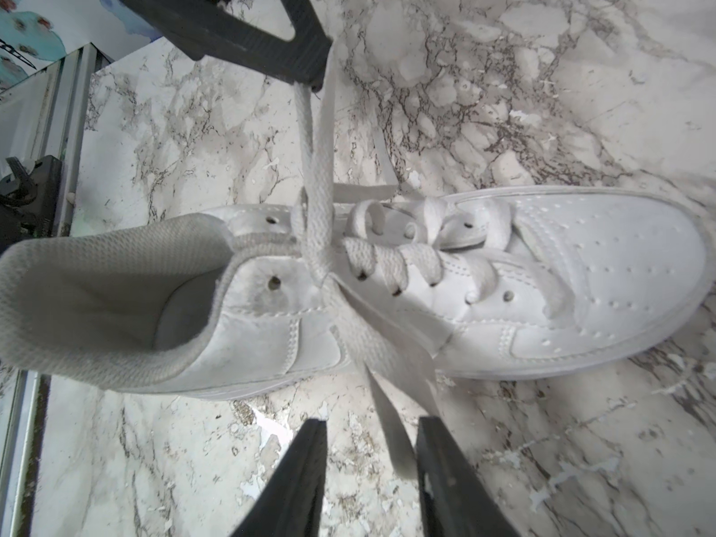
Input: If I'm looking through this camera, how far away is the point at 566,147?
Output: 19.6 cm
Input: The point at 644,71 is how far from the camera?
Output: 20.2 cm
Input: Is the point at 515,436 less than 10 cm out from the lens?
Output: no
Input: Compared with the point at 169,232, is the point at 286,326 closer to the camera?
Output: yes
